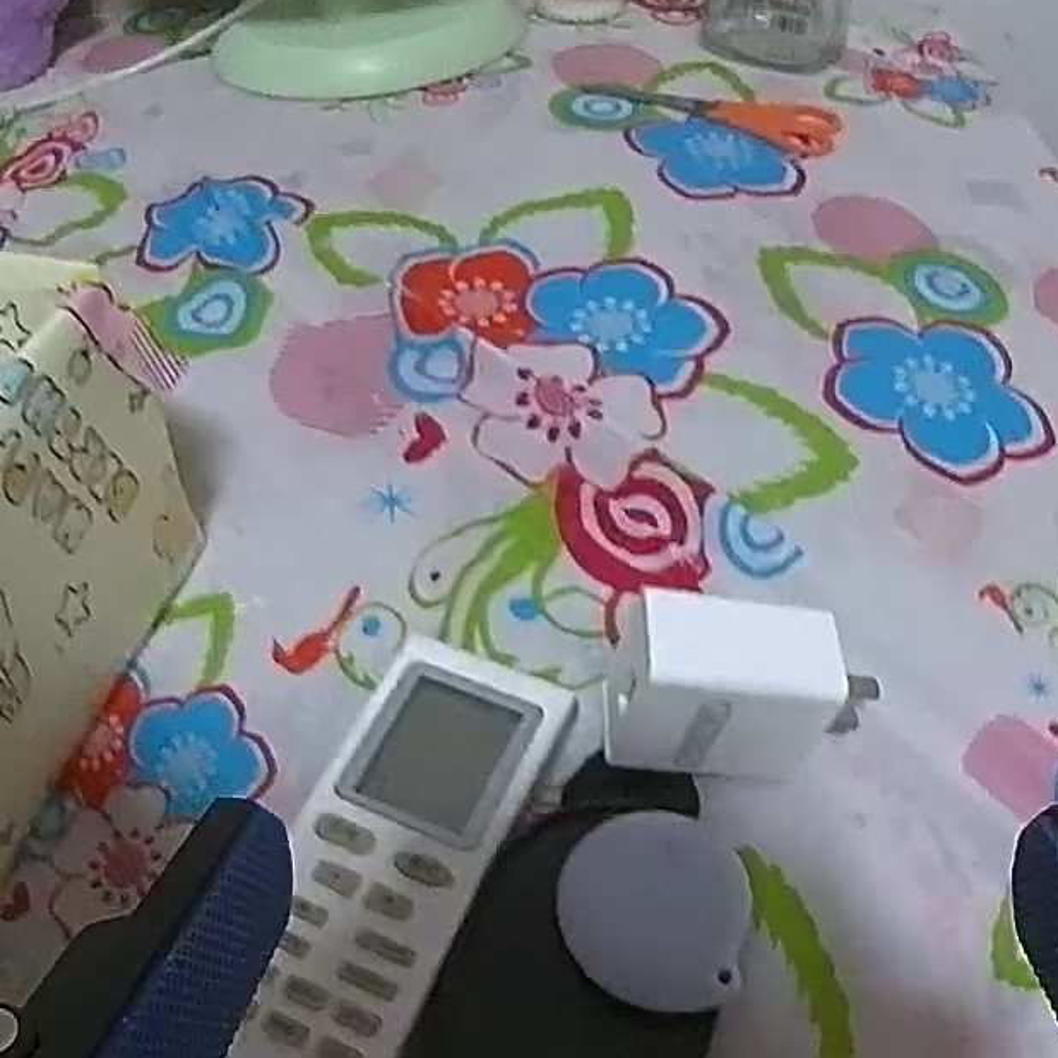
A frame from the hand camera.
When the white cube charger located at 737,690 is dragged toward the photo's centre, which side of it leads, left or right?
=> Left.
Looking from the camera, on which side of the white remote located at 411,861 would you find the grey puck located at 651,913, right or left?
=> Right.
With a horizontal ruler's zero at the left edge of the photo, which has the larger reading, the white remote located at 411,861 or the grey puck located at 651,913?
=> The grey puck.
